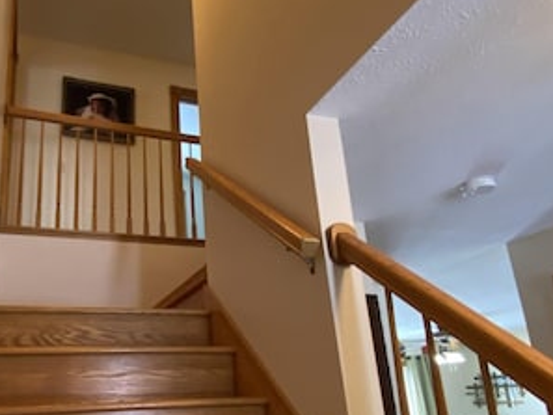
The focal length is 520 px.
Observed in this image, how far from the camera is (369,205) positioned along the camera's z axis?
2.26 meters

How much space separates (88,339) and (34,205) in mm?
2109

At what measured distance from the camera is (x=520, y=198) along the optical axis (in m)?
2.43

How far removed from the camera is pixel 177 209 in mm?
3670

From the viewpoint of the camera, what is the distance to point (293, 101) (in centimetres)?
161

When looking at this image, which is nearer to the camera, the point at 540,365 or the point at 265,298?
the point at 540,365

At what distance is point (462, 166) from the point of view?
6.54 feet

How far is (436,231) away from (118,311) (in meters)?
1.61

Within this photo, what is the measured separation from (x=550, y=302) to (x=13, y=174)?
3441 millimetres

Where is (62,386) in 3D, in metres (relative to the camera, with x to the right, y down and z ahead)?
(-0.71, 0.59, 1.58)

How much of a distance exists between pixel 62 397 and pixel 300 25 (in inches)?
54.0

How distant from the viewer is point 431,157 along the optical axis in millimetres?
1880

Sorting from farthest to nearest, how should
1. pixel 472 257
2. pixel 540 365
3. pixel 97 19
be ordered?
pixel 97 19, pixel 472 257, pixel 540 365

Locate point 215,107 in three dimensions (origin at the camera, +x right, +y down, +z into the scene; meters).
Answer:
(-0.27, -0.40, 2.16)

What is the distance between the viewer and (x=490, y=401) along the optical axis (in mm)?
1119

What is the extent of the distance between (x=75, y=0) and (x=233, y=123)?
2.83m

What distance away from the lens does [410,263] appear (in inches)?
128

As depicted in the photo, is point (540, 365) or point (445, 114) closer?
point (540, 365)

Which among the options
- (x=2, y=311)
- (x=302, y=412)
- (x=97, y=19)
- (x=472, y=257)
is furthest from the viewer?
(x=97, y=19)

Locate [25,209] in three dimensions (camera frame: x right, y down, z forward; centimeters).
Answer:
(-188, 1, 363)

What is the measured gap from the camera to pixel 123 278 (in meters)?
3.09

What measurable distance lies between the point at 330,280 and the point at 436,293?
1.06 ft

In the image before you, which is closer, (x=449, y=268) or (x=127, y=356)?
(x=127, y=356)
